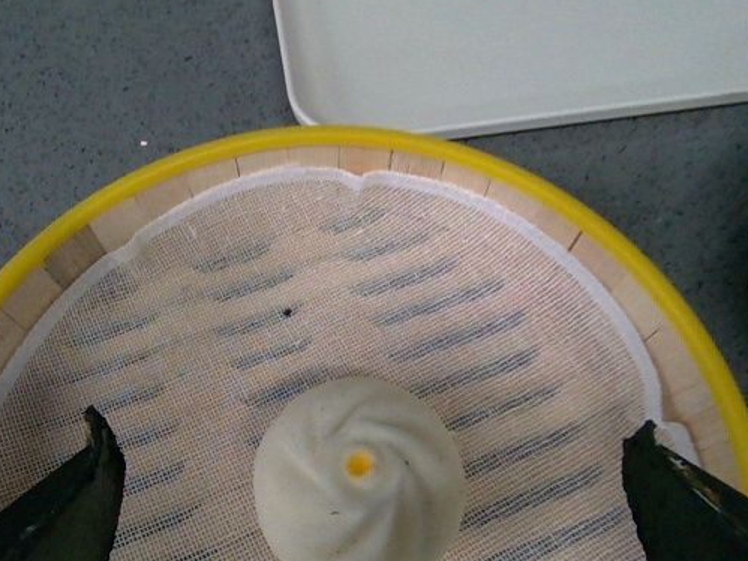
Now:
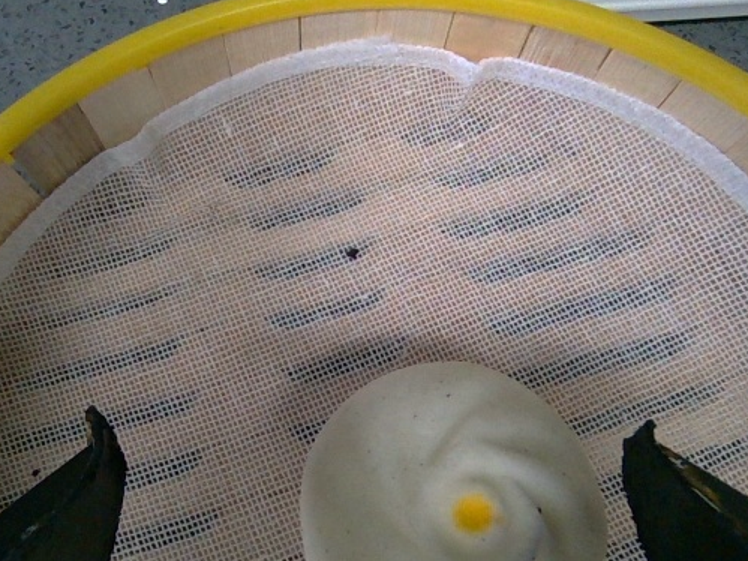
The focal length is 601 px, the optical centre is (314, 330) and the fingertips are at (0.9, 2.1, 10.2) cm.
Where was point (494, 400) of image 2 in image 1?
[376, 395]
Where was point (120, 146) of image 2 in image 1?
[117, 250]
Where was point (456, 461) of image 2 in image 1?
[346, 432]
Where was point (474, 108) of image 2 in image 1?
[367, 205]
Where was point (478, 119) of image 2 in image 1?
[371, 212]
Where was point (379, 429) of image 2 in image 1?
[300, 421]
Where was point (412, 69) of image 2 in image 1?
[319, 182]
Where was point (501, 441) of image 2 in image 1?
[379, 419]
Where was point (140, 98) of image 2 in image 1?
[130, 217]
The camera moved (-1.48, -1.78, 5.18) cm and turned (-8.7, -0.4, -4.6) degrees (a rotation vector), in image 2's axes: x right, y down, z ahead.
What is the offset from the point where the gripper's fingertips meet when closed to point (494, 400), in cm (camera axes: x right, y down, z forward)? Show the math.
Match in image 1: (376, 395)
Lens distortion: small
Without the rotation = (376, 395) rotated by (8.7, 0.4, 4.6) degrees = (378, 308)
Shift in x = 378 − 494 = -116 px
Pixels from centre = 378 − 314 = 64 px
Depth = (focal length × move right − pixels from centre × move ahead) / shift = (601 × (-1.48) − 64 × 5.18) / (-116) = (-889.48 − 331.52) / (-116) = -1221 / (-116) = 10.5 cm
Right of the camera = (x − centre x) × depth / focal length = (494 − 314) × 10.5 / 601 = 3.1 cm
Down from the camera = (y − centre y) × depth / focal length = (400 − 330) × 10.5 / 601 = 1.2 cm
Offset = (right, down, depth) − fingertips = (3.1, 1.2, 10.5) − (0.9, 2.1, 10.2) = (2.2, -0.9, 0.3) cm
Would closing now pinch that exact spot? maybe
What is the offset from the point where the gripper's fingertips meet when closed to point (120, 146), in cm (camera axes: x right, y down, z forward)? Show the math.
Match in image 1: (117, 250)
Lens distortion: small
Without the rotation = (117, 250) rotated by (8.7, 0.4, 4.6) degrees = (126, 139)
Shift in y = 139 − 146 = -7 px, too small to triangulate
Depth by eye ≈ 13.5 cm
Right of the camera = (x − centre x) × depth / focal length = (120 − 314) × 13.5 / 601 = -4.4 cm
Down from the camera = (y − centre y) × depth / focal length = (146 − 330) × 13.5 / 601 = -4.1 cm
Offset = (right, down, depth) − fingertips = (-4.4, -4.1, 13.5) − (0.9, 2.1, 10.2) = (-5.3, -6.2, 3.3) cm
Would closing now pinch that exact spot? no
